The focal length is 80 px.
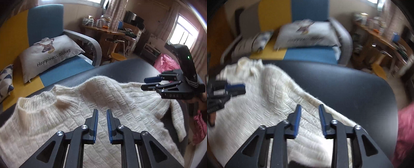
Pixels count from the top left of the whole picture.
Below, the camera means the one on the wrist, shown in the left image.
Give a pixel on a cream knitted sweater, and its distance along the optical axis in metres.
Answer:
(77,103), 0.151 metres

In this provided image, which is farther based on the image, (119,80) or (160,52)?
(160,52)

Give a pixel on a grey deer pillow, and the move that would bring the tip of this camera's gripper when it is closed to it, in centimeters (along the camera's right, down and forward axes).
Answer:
[51, 54], offset (-35.6, -28.8, 30.9)

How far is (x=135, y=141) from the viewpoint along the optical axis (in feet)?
0.20

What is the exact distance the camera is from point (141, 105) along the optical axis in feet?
0.61

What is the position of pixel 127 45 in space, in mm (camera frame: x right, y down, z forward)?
(550, -959, 1428)

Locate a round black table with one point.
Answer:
(123, 68)

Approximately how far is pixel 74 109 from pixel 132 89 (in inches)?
6.45

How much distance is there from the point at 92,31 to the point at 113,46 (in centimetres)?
49.8

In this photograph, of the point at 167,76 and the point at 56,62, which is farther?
the point at 56,62

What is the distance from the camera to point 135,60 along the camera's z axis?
393mm

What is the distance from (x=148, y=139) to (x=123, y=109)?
0.371 feet

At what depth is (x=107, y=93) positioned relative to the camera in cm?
16.6

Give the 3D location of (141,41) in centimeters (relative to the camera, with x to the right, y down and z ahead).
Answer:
(120.7, -149.3, 189.3)

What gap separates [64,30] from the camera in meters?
0.59

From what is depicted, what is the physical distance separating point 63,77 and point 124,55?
1619mm

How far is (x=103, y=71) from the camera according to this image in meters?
0.26

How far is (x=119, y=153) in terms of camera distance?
10.6 cm

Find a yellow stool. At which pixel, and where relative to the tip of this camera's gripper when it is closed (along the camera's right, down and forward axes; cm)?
(118, 56), offset (23.8, -51.3, 93.0)

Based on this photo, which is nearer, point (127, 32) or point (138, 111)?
point (138, 111)

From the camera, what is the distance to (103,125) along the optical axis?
13.7cm
